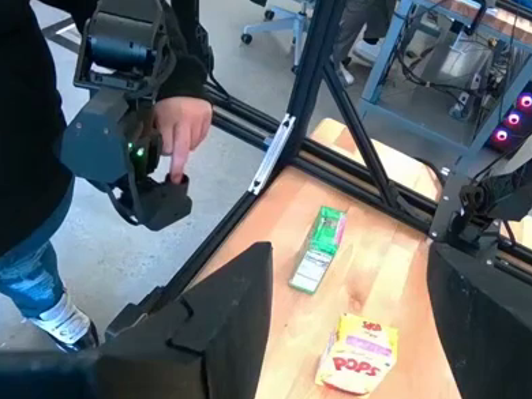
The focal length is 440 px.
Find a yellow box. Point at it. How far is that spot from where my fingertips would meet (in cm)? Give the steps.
Where the fingertips would meet: at (356, 263), depth ≈ 10.9 cm
Yellow box: at (359, 356), depth ≈ 51.1 cm
Ahead = object depth - fingertip depth = 51.1 - 10.9 = 40.2 cm
Right of the fingertips ≈ 4.3 cm
Down from the fingertips ≈ 17.6 cm
Distance = √(ahead² + right² + down²) = √(40.2² + 4.3² + 17.6²) = 44.1 cm
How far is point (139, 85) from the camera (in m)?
0.379
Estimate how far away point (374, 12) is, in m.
2.130
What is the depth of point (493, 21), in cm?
173.9
